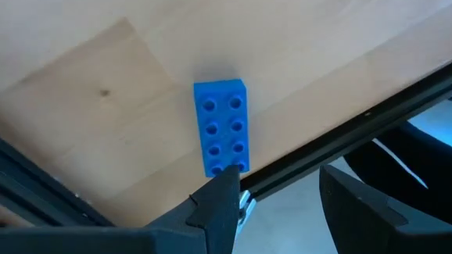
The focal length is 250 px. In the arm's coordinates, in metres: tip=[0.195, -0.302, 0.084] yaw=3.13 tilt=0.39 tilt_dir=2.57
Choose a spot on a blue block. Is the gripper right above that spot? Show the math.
Blue block: at (221, 94)
Where the gripper would land: (235, 113)
Gap right in the picture ~ -0.007 m
Gap up in the picture ~ 0.013 m
Picture right, in the arm's axes = (cos(yaw), sin(yaw)) = (cos(3.13), sin(3.13)) = (-1.000, 0.012)
Picture up, in the arm's axes = (-sin(yaw), cos(yaw)) = (-0.012, -1.000)
Move = gap right * picture right + gap up * picture up = -0.007 * (-1.000, 0.012) + 0.013 * (-0.012, -1.000) = (0.007, -0.013) m
New position = tip + move = (0.195, -0.302) + (0.007, -0.013) = (0.202, -0.315) m
Length of the move = sqrt(0.007**2 + (-0.013)**2) = 0.015 m
Lined up (within 0.02 m)? 0.015 < 0.02, so yes
